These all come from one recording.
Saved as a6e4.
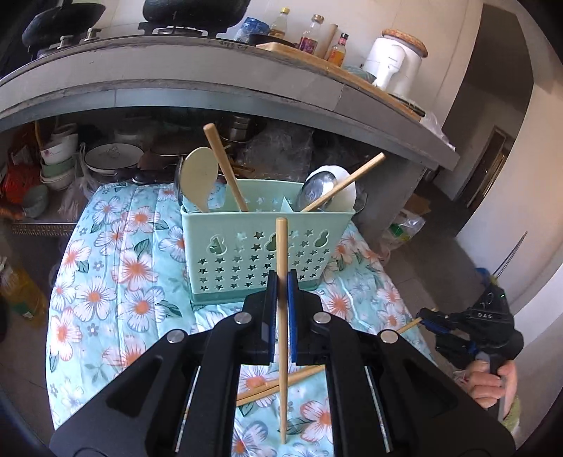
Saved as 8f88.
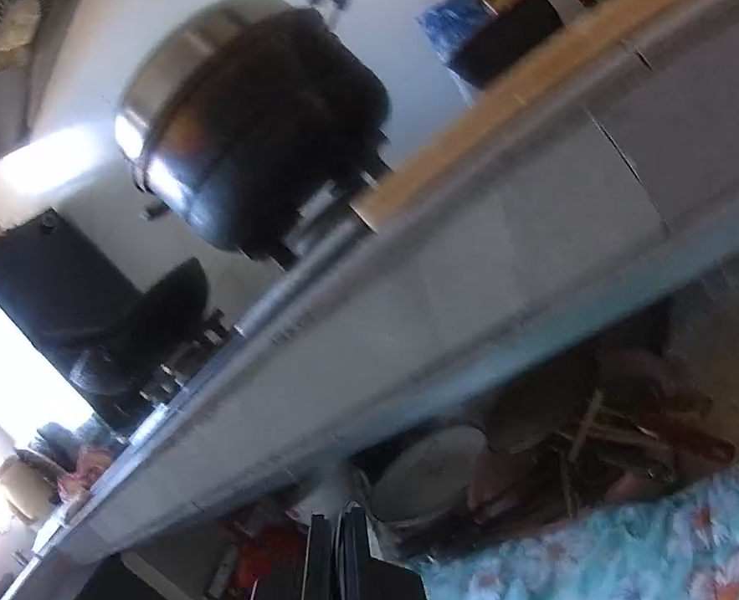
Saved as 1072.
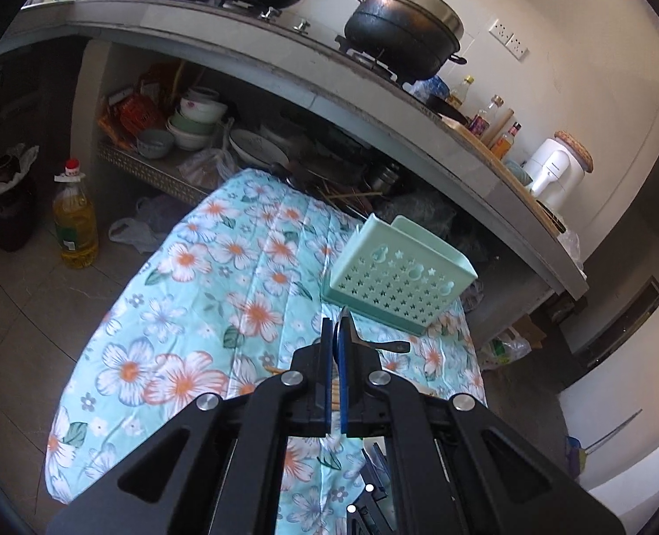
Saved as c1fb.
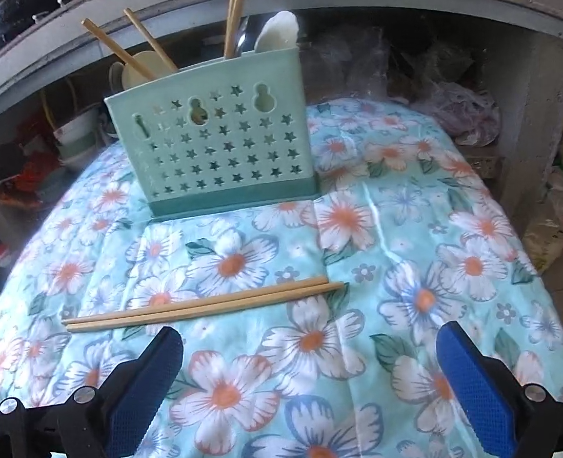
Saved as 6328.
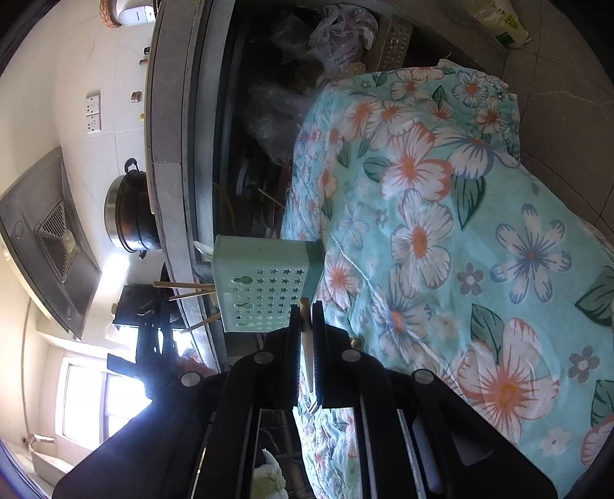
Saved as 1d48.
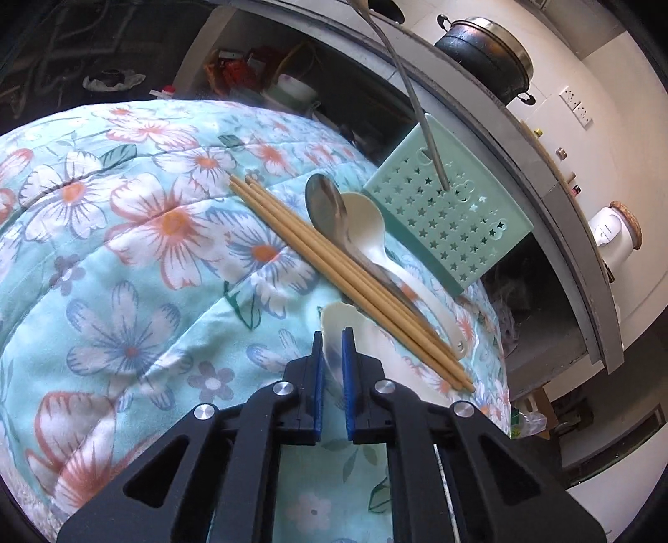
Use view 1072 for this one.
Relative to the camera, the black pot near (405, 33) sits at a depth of 0.401 m.
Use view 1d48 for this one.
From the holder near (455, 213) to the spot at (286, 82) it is 0.713 m.
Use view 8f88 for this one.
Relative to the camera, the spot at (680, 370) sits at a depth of 0.421 m.
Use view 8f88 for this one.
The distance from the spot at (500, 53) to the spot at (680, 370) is 0.359 m.
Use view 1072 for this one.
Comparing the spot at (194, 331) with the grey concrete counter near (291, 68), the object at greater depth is the grey concrete counter near (291, 68).
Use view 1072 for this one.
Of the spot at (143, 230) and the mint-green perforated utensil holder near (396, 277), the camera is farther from the spot at (143, 230).
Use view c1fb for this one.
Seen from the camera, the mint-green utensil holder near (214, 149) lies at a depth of 0.277 m.
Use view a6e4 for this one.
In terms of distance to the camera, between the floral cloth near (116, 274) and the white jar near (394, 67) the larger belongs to the white jar.
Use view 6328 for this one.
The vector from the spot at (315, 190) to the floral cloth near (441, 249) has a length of 0.216 m.
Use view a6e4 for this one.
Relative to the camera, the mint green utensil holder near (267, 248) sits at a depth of 0.224 m.
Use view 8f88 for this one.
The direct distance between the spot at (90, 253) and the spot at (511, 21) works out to 1.100 m.
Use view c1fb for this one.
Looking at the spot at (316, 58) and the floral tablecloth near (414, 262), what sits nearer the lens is the floral tablecloth near (414, 262).
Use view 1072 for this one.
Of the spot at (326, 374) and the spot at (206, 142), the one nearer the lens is the spot at (326, 374).
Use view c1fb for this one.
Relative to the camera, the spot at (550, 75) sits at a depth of 0.374 m.
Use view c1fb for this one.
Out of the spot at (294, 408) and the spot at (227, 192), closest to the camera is the spot at (294, 408).
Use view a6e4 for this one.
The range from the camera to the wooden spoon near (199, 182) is 0.217 m.
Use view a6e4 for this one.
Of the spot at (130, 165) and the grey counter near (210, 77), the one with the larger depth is the spot at (130, 165).
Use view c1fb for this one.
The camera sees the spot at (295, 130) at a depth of 0.260 m.
